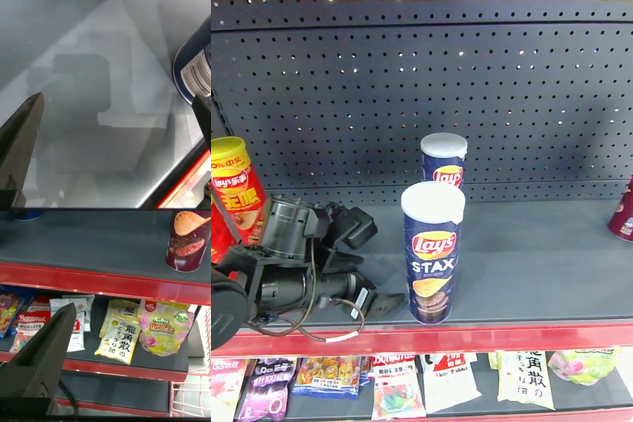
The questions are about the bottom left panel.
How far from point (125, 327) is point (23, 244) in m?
0.44

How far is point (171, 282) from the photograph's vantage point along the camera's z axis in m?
0.32

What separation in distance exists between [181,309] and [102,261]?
0.32 m

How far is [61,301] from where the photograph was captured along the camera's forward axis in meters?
0.77

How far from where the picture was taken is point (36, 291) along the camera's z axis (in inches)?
34.56

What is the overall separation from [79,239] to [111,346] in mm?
394

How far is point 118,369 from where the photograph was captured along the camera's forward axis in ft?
2.21

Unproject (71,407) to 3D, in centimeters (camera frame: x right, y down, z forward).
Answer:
(-17.1, 47.2, 102.5)

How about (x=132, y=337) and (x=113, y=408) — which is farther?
(x=113, y=408)

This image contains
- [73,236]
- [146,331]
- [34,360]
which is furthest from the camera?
[146,331]

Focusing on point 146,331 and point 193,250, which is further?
point 146,331

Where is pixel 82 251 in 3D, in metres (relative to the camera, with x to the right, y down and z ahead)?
(-0.042, -0.126, 0.379)

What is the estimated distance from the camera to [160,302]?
1.878 ft

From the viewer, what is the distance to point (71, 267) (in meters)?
0.35

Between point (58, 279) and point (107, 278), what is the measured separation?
0.297 feet

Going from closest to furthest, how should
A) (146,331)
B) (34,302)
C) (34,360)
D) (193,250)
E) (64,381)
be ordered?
(34,360), (193,250), (146,331), (34,302), (64,381)

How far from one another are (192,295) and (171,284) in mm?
44

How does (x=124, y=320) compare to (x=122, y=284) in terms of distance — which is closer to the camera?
(x=122, y=284)

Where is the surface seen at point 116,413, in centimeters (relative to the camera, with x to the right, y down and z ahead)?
(6.0, 49.7, 97.5)

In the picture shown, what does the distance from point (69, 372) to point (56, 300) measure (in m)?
0.47

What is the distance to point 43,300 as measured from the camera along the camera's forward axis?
2.823 ft

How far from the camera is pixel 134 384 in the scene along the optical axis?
3.276ft

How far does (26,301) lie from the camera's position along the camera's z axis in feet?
2.77
